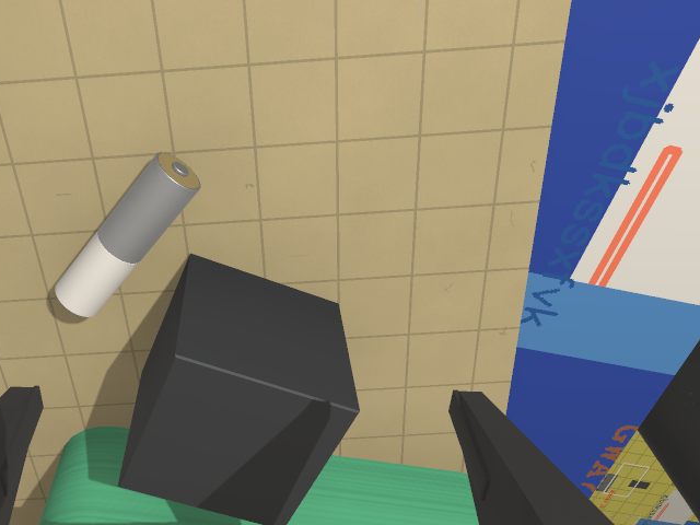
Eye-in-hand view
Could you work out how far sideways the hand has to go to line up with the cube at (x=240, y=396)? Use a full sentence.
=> The horizontal offset in the image from the tool tip to the cube at (x=240, y=396) is 3 millimeters to the left.
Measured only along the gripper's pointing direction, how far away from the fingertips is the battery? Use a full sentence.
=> The along-axis distance from the fingertips to the battery works out to 86 millimeters.
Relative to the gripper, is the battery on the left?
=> yes
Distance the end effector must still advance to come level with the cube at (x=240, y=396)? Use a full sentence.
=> The approach depth from the fingertips to the cube at (x=240, y=396) is about 43 millimeters.
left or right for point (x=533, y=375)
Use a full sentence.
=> To grasp point (x=533, y=375), the jaws have to slide right.
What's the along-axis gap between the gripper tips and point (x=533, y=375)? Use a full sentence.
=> Moving straight along its axis, the tool tip reaches the level of point (x=533, y=375) after 105 millimeters.
